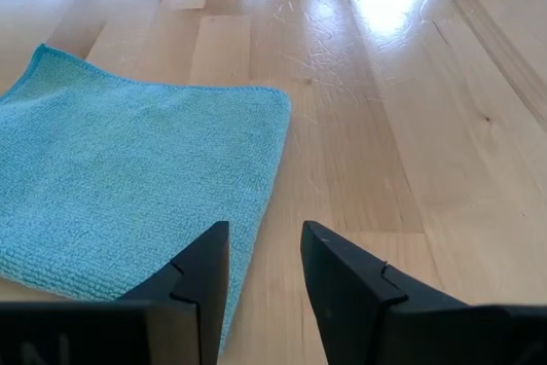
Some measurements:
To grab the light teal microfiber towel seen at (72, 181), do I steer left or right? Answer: left
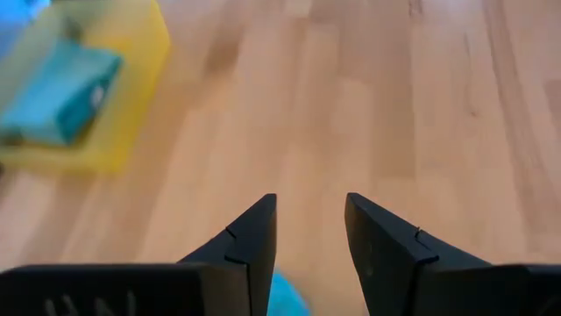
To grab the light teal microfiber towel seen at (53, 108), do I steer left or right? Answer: left
